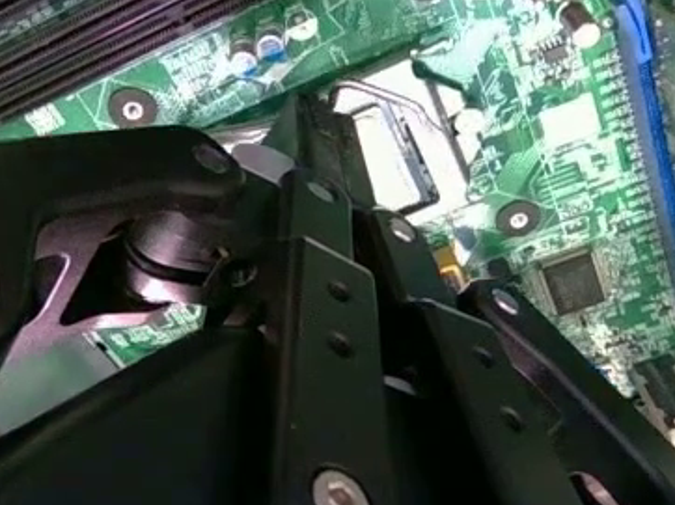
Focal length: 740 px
<question>please estimate depth for the spot at <552, 302>
No need to be exact.</question>
<answer>Roughly 23 cm.</answer>
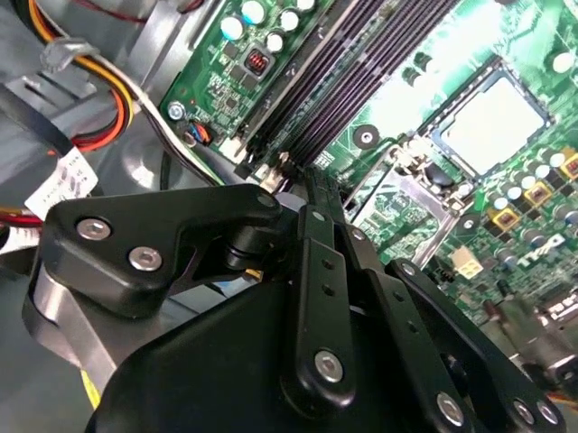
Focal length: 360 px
<question>please estimate depth for the spot at <271, 187>
No need to be exact.</question>
<answer>Roughly 16 cm.</answer>
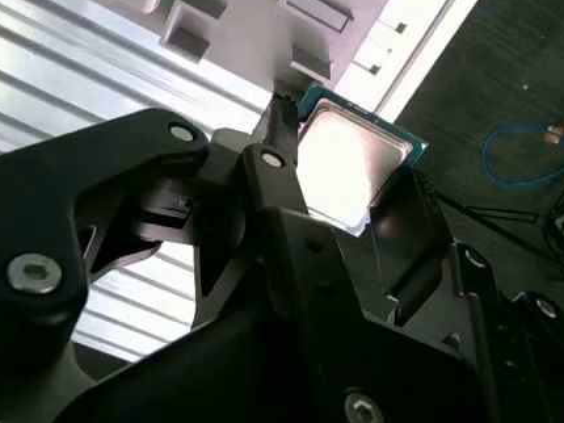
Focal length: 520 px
<question>please estimate depth for the spot at <64, 175>
No need to be exact.</question>
<answer>Roughly 8 cm.</answer>
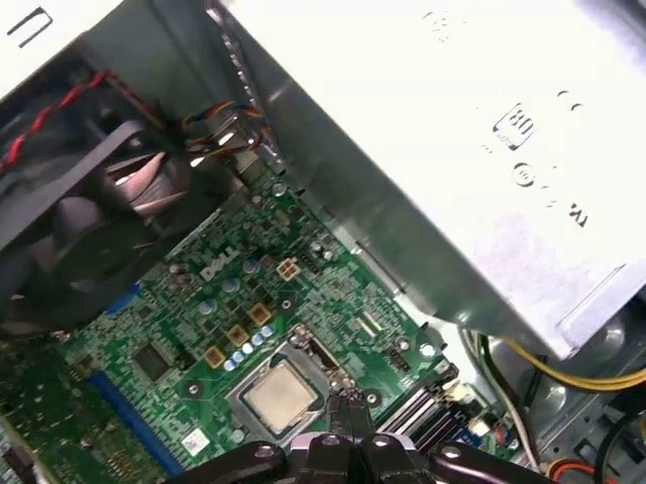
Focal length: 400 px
<question>please estimate depth for the spot at <299, 378>
No need to be exact.</question>
<answer>Roughly 23 cm.</answer>
